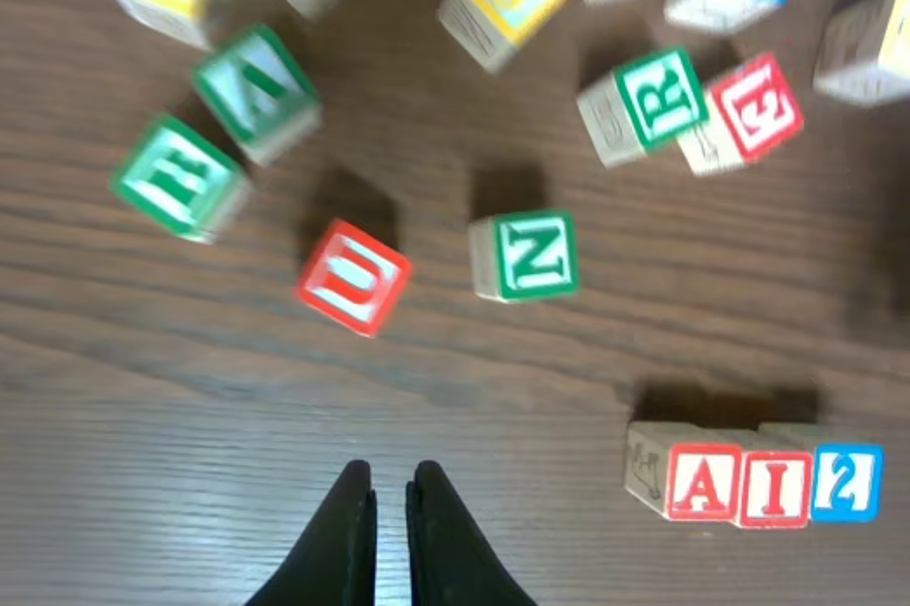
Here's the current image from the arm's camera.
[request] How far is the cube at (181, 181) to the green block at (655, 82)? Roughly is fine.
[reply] 17 centimetres.
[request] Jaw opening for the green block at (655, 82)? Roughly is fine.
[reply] 3 centimetres.
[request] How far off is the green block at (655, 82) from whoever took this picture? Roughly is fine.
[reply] 20 centimetres.
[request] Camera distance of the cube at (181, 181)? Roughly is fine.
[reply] 18 centimetres.
